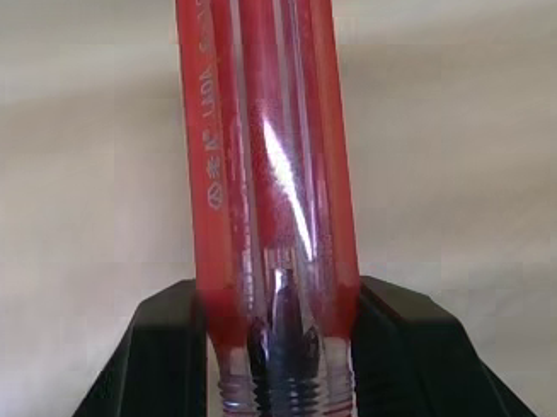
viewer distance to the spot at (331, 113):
9.3 centimetres.
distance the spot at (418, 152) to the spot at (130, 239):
6.0 centimetres.
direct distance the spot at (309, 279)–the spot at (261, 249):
0.7 centimetres.
